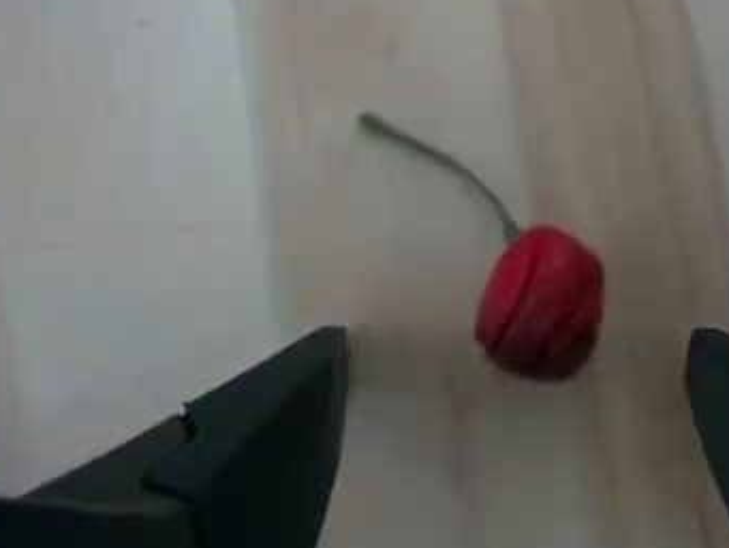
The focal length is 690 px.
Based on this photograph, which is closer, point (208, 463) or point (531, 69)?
point (208, 463)

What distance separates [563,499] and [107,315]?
0.080m

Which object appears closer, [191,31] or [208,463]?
[208,463]

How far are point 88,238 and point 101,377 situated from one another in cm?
2.2

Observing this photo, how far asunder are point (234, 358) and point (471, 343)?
0.126 feet

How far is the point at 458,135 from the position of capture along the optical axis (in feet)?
0.378

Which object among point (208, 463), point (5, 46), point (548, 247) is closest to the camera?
point (208, 463)

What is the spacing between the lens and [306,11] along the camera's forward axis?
117mm

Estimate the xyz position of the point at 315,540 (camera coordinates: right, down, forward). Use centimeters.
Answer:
(-0.6, 3.5, 9.4)

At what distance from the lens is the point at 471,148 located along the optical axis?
0.377ft

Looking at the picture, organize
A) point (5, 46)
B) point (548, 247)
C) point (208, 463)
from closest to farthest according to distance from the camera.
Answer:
1. point (208, 463)
2. point (548, 247)
3. point (5, 46)

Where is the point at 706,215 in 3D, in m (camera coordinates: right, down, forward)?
(0.059, -0.010, 0.113)

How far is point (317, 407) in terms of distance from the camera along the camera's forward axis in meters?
0.090

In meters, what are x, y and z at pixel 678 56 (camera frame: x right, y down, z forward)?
(0.055, -0.038, 0.114)

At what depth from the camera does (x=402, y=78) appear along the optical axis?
116mm

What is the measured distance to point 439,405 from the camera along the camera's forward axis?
11.4 cm

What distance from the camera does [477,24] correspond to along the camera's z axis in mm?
116

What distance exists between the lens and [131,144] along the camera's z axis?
11.8 centimetres

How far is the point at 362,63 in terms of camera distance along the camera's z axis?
11.6 cm

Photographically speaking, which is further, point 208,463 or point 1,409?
point 1,409

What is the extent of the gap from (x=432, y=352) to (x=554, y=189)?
0.112 ft

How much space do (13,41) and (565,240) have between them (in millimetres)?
95

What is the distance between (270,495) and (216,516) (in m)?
0.013
